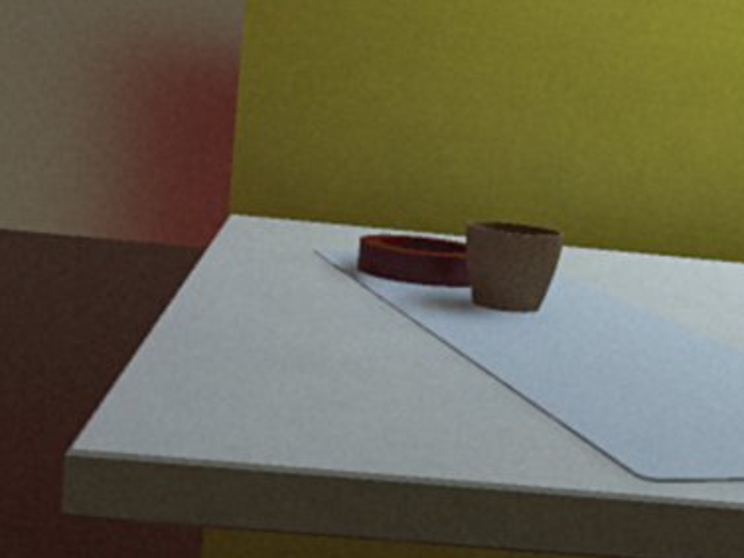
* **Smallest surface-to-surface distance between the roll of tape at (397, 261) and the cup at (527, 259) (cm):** 3.4 centimetres
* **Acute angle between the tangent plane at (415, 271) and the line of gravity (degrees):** 0 deg
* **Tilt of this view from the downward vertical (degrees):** 80 deg
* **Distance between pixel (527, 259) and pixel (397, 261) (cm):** 12.6 centimetres
